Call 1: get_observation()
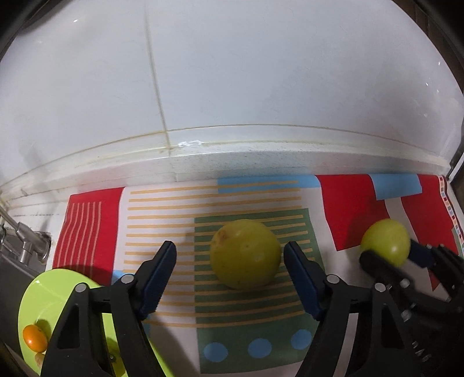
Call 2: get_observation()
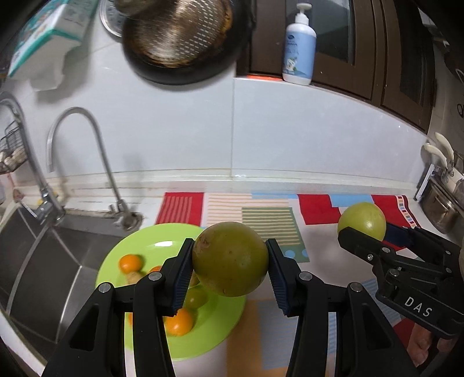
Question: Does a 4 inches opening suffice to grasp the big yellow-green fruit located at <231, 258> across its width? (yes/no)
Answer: yes

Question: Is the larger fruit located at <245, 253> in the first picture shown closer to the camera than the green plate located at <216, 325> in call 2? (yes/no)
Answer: yes

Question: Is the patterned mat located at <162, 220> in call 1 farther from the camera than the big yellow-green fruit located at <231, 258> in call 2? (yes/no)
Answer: yes

